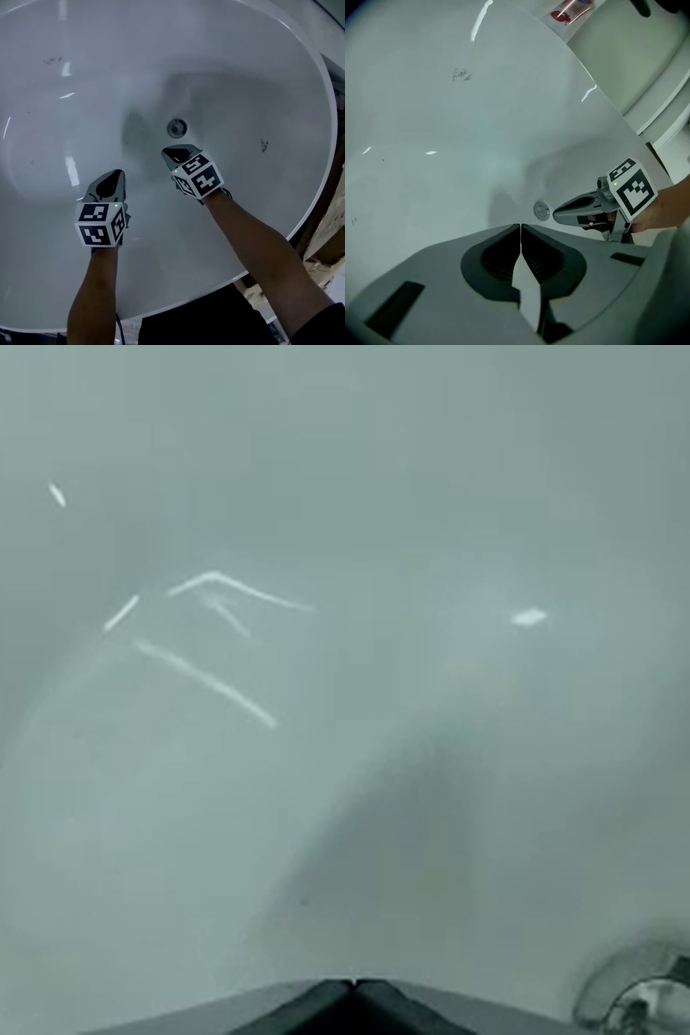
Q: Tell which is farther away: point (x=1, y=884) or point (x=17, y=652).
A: Point (x=17, y=652)
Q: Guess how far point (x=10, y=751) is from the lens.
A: 19.8 inches
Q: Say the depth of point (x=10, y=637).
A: 20.4 inches
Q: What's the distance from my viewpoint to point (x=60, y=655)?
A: 21.2 inches
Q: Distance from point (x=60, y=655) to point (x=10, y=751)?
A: 5.3 inches
